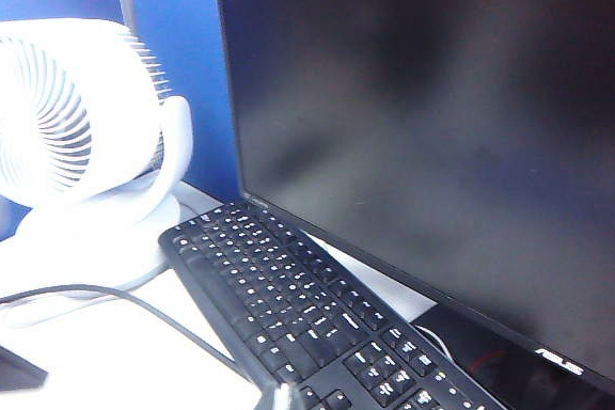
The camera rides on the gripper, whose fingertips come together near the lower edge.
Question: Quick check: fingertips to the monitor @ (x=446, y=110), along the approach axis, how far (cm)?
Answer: Measured along the approach axis, the fingertips are short of the monitor @ (x=446, y=110) by 21.8 centimeters.

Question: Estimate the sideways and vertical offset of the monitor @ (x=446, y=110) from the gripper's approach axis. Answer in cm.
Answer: Aligning the claw with the monitor @ (x=446, y=110) in the end effector's frame takes 7.7 centimeters to the right and 2.4 centimeters down.

